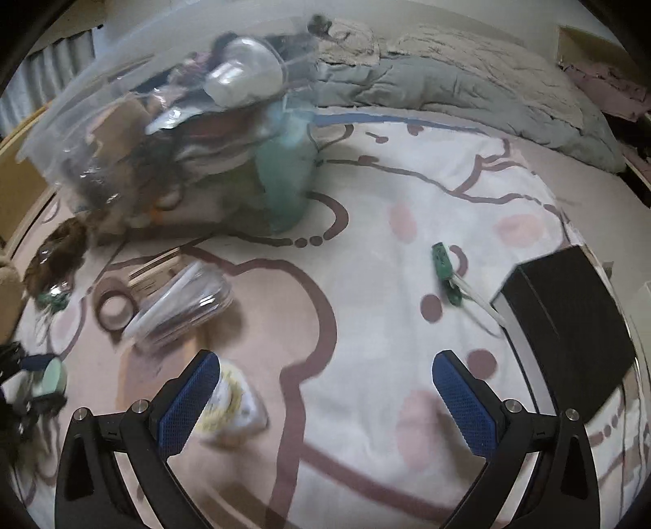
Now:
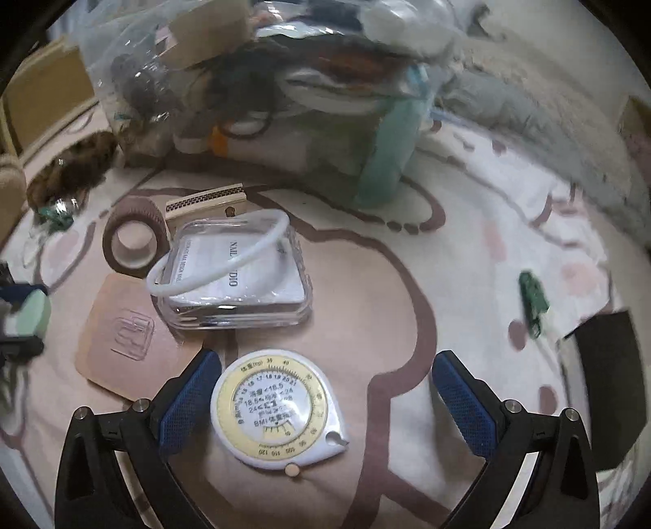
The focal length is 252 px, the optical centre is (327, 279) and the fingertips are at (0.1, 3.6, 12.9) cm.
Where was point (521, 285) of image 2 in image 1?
[434, 257]
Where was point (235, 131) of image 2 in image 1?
[164, 203]
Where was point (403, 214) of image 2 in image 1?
[310, 228]
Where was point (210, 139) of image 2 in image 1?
[151, 214]
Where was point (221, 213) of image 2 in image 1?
[166, 275]
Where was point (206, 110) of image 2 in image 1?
[139, 194]
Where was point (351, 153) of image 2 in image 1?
[255, 191]
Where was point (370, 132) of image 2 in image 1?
[255, 173]
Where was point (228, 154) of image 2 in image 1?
[165, 223]
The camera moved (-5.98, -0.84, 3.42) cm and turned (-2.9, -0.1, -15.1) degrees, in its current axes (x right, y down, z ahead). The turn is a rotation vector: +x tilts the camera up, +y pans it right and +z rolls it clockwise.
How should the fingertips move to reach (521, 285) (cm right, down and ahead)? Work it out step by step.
Match in image 1: (434, 257)
Lens distortion: too large to triangulate
Estimated depth ≈ 15.2 cm
Right of the camera ≈ 15.0 cm
Down from the camera ≈ 0.4 cm
From the fingertips = (right, down, depth) - fingertips = (15.0, 0.4, 15.2) - (0.1, 3.6, 12.9) = (14.9, -3.2, 2.3) cm
Between the fingers? no
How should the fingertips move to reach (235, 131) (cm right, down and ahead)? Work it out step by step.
Match in image 1: (164, 203)
Lens distortion: too large to triangulate
Estimated depth ≈ 15.3 cm
Right of the camera ≈ -6.8 cm
Down from the camera ≈ -11.0 cm
From the fingertips = (right, down, depth) - fingertips = (-6.8, -11.0, 15.3) - (0.1, 3.6, 12.9) = (-6.9, -14.6, 2.4) cm
Between the fingers? no
